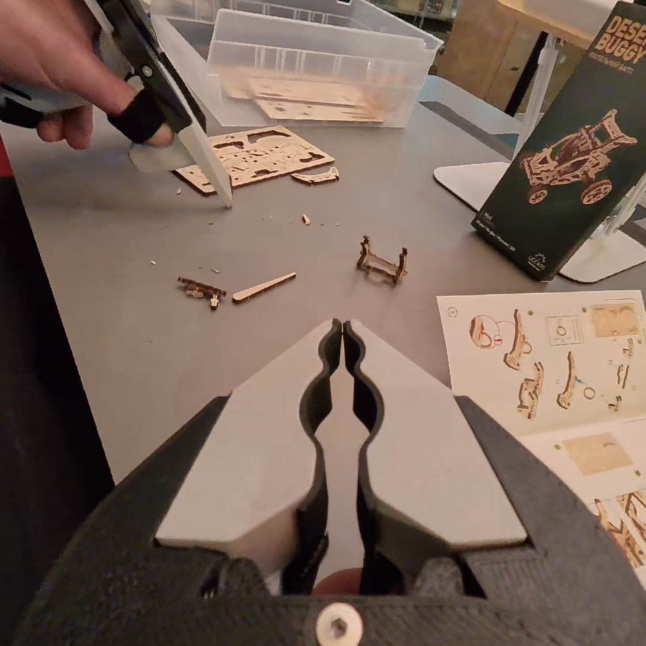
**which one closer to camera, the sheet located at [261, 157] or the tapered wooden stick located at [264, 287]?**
The closer one is the tapered wooden stick.

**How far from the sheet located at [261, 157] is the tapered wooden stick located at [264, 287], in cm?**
That's roughly 20.2 centimetres.

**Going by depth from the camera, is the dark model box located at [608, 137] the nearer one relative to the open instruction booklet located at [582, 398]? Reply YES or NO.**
NO

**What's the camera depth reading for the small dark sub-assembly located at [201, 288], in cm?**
Looks like 26.1 centimetres.

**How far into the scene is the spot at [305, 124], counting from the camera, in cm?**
That's 51.4 centimetres.

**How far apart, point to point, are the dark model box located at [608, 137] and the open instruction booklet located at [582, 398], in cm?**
The distance is about 20.2 centimetres.

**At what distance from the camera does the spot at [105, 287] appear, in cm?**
That's 25.7 centimetres.

